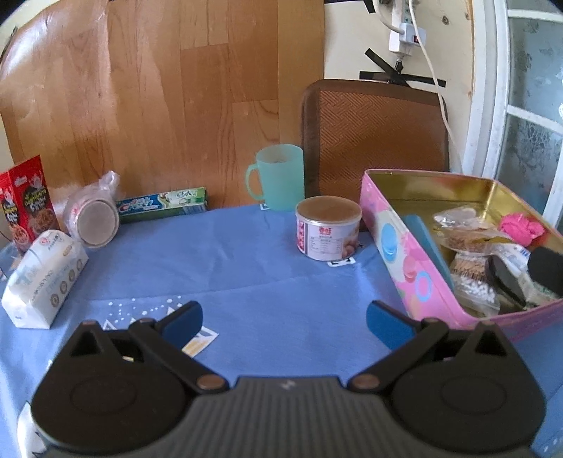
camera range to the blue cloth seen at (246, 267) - 325 millimetres
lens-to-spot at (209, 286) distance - 299 millimetres
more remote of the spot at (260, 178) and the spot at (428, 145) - the spot at (428, 145)
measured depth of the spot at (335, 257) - 329 millimetres
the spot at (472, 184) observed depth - 421 millimetres
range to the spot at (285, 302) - 275 millimetres
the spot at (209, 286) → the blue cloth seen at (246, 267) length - 52 millimetres
